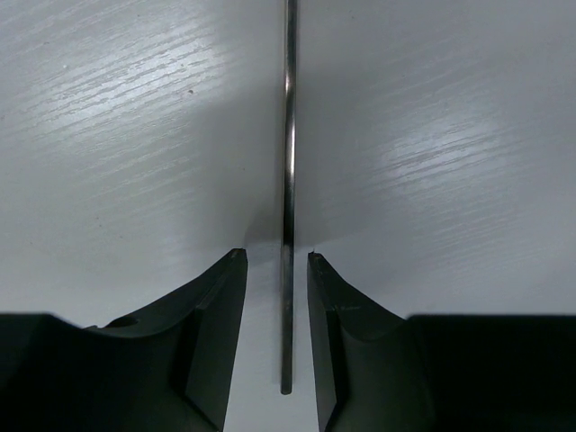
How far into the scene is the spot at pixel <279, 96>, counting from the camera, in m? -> About 0.130 m
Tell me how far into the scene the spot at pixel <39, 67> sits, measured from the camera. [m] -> About 0.118 m
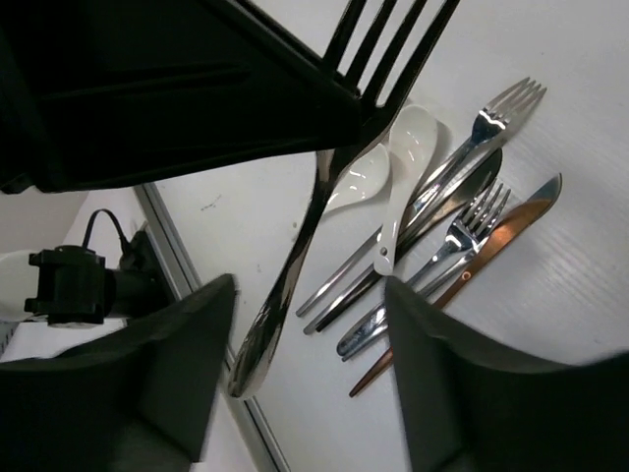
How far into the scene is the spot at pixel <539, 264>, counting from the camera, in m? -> About 0.254 m
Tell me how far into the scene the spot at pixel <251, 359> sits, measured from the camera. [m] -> About 0.158 m
